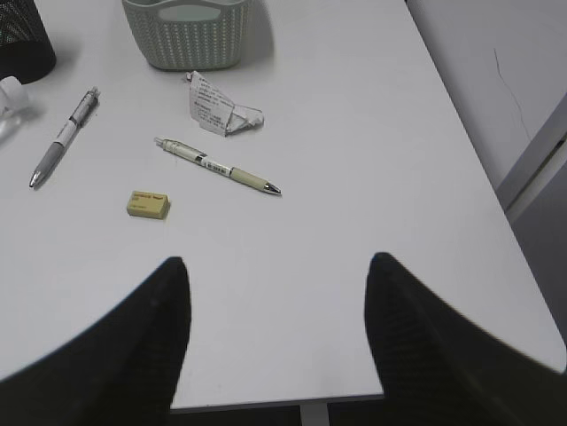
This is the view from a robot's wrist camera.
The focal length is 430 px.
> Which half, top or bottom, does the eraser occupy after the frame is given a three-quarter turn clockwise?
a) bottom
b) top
a)
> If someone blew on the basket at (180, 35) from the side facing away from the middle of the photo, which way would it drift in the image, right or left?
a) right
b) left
a)
